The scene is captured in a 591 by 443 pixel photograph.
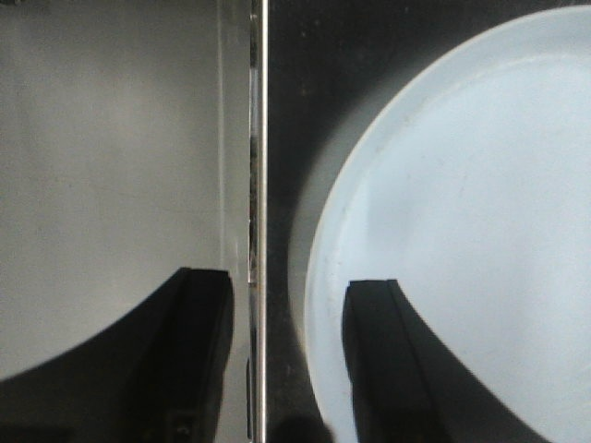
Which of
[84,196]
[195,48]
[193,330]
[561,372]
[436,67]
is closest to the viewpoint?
[193,330]

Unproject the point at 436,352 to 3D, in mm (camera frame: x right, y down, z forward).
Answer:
(29, 29, 87)

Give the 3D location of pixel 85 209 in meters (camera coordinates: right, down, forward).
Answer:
(-0.403, 0.015, 0.928)

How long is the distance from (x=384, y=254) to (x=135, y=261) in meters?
0.871

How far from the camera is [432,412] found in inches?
2.79

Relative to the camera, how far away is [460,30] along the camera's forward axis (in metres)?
0.147

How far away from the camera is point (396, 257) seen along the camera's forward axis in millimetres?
154

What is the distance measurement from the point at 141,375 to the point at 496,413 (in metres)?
0.056

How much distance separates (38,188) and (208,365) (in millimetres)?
954

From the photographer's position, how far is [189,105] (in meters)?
0.887

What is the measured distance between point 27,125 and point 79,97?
0.117 meters

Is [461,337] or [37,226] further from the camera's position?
[37,226]

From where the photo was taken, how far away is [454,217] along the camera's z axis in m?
0.155

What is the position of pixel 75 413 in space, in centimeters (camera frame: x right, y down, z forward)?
(-2.8, 2.9, 6.2)

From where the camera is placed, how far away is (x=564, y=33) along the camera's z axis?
0.497 feet

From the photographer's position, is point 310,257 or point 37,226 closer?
point 310,257

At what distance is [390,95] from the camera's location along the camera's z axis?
145 millimetres

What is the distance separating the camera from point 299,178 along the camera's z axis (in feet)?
0.482

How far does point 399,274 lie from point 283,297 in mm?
40

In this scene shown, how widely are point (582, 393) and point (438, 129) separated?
0.365 ft

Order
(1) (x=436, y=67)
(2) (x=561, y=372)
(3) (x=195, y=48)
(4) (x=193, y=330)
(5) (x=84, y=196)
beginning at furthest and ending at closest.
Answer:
(5) (x=84, y=196) → (3) (x=195, y=48) → (2) (x=561, y=372) → (1) (x=436, y=67) → (4) (x=193, y=330)

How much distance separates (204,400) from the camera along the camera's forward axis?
0.077 metres

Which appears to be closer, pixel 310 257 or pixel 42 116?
pixel 310 257
